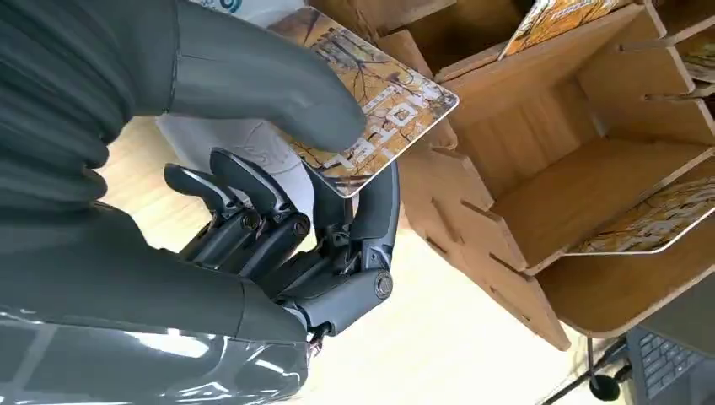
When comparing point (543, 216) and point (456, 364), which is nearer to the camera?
point (543, 216)

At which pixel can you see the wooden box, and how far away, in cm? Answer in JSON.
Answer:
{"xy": [540, 212], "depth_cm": 16.6}

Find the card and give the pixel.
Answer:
(381, 94)

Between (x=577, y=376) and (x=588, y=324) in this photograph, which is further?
(x=577, y=376)

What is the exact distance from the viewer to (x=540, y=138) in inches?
7.78

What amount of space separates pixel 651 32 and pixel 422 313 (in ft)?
0.74

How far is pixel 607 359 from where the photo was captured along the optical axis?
1.324 ft

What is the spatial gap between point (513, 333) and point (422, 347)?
0.10m

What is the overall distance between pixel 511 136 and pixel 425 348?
19.8 centimetres

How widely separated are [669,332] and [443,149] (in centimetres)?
33.7

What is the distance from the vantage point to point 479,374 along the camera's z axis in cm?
35.2

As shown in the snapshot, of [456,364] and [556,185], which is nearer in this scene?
[556,185]

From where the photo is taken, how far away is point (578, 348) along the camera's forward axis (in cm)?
40.8

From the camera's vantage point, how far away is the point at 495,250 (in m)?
0.14

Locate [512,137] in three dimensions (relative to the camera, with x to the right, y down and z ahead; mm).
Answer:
(83, -36, 195)

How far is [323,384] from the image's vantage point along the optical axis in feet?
0.92

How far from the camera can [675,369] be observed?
0.45 meters

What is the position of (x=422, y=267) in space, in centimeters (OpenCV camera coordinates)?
(4.8, 4.7, 27.7)

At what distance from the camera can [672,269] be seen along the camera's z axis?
0.483 feet
